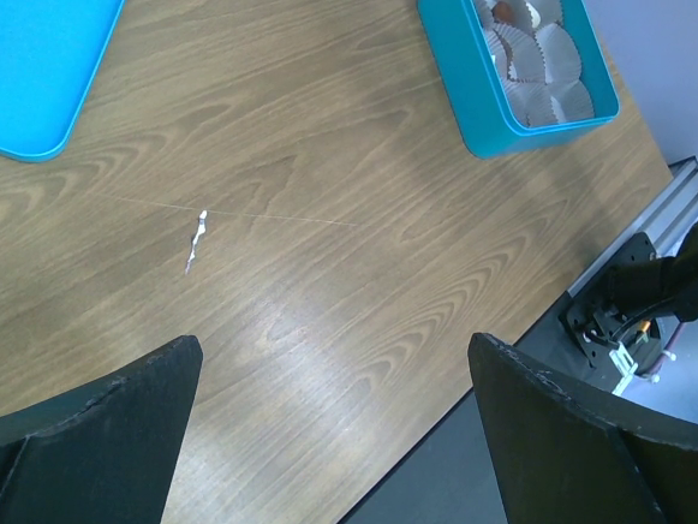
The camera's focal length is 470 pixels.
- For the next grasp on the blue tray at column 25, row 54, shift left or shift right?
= left
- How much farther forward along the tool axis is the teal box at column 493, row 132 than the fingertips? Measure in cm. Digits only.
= 30.6
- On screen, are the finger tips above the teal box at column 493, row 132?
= no
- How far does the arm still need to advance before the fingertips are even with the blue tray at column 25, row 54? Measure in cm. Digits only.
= 22.5
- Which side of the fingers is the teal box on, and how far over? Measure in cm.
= 14.7 right
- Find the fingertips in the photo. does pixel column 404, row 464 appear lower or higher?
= lower
